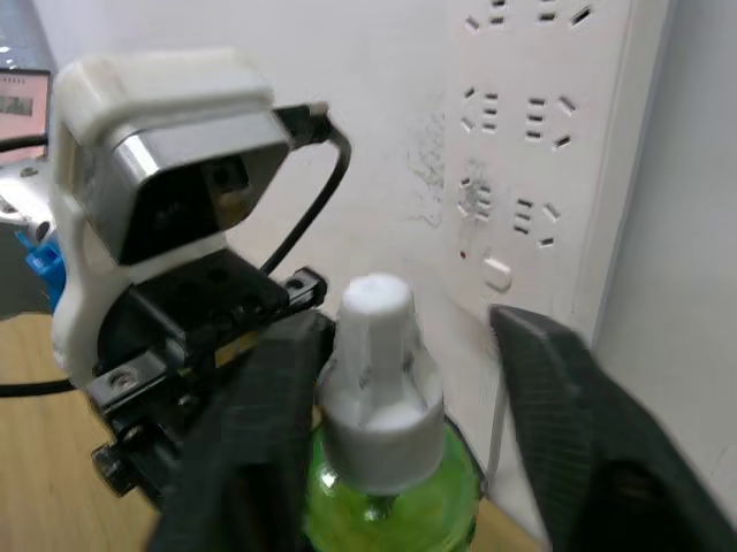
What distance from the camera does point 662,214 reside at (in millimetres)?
187

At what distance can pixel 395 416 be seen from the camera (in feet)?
0.284

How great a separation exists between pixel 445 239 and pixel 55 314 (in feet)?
0.634

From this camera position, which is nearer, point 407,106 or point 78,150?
point 78,150

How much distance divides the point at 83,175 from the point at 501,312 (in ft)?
0.309

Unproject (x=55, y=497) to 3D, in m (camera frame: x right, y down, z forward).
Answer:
(-0.251, 0.180, 0.364)

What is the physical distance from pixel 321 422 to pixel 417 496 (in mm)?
29

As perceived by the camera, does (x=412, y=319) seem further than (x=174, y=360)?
No

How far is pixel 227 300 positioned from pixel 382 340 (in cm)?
6.2

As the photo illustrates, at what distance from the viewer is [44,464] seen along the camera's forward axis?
0.386 metres

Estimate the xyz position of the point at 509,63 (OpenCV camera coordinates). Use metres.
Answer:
(0.059, -0.086, 0.184)

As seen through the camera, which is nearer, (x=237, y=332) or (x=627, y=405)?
(x=627, y=405)

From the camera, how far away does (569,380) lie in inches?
2.73

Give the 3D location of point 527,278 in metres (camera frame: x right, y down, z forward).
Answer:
(0.078, 0.002, 0.218)

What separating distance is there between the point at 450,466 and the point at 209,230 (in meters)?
0.085

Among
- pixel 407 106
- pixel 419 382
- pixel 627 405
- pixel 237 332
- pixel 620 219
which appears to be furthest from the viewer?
pixel 407 106

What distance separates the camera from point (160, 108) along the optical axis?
9.0 centimetres

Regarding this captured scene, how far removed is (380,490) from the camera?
3.57 inches

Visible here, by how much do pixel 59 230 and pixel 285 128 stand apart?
6.2 cm

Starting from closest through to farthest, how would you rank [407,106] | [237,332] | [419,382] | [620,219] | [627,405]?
[627,405]
[419,382]
[237,332]
[620,219]
[407,106]

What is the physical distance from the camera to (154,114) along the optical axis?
0.090 m

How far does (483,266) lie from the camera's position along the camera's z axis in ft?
0.789

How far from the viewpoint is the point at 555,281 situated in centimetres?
20.7
